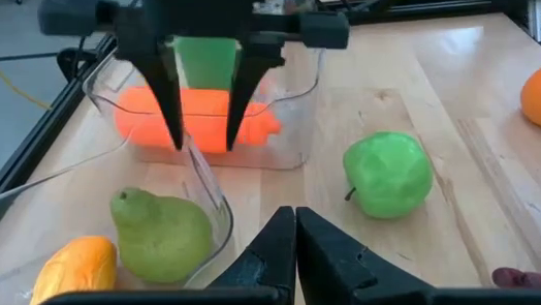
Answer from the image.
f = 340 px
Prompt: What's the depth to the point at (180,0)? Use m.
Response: 0.15

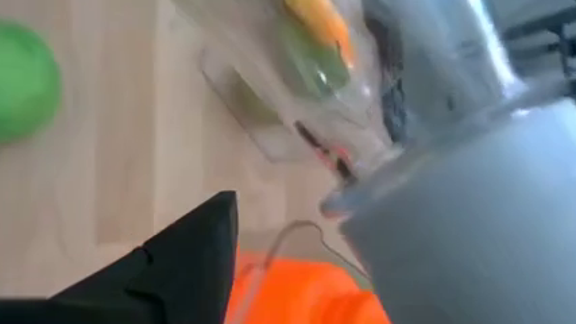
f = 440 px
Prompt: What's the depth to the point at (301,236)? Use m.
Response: 0.47

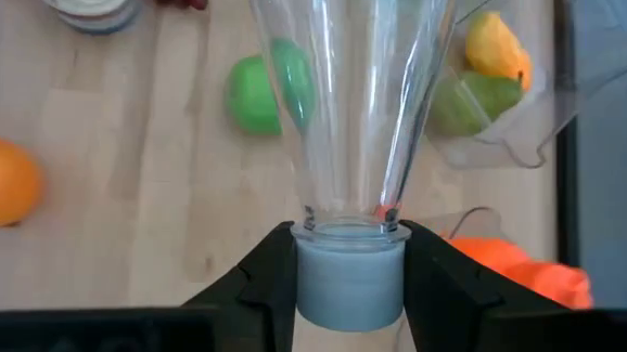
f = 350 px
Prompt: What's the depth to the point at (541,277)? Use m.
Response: 0.25

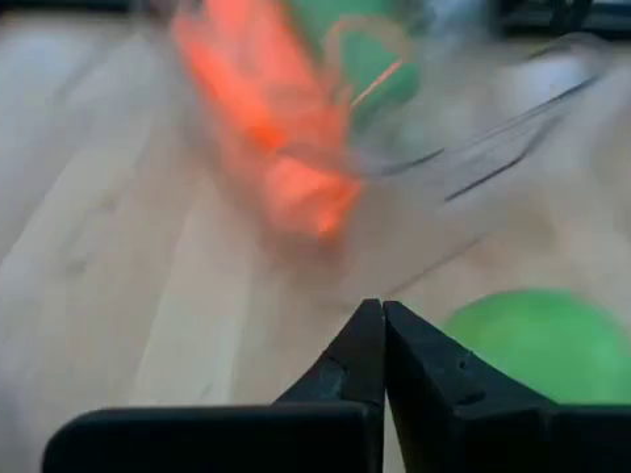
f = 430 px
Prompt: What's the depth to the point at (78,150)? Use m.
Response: 0.31

